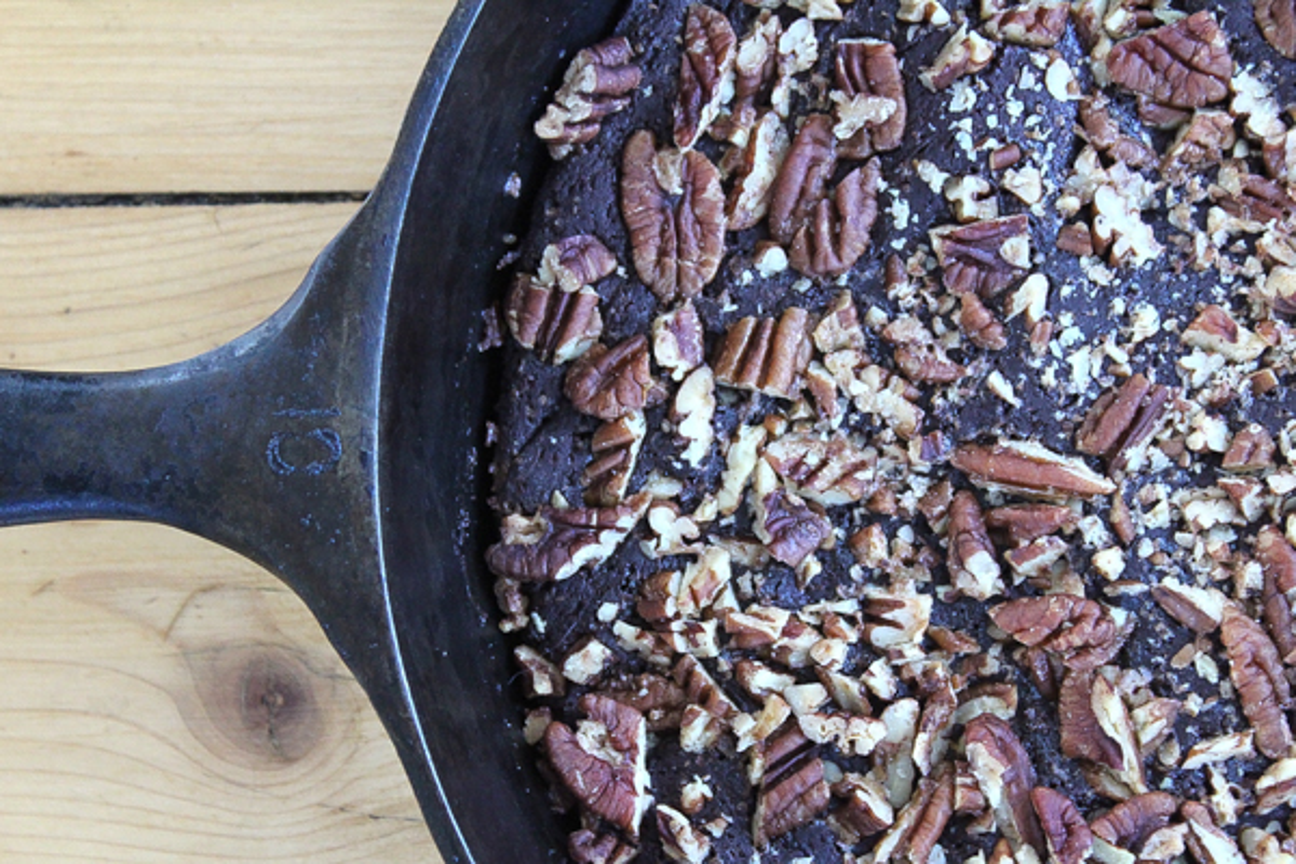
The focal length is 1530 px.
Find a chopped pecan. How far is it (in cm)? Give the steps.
Location: (672, 217)
Endpoints: (651, 132), (690, 297)
Span in pixels = √((690 - 651)² + (297 - 132)²) = 170 px
Actual span ≈ 3.0 cm
Depth = focal length × actual span / span in pixels = 1530 × 3.0 / 170 = 27.0 cm
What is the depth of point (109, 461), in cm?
25.1
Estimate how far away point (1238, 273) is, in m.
0.266
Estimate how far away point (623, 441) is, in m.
0.270
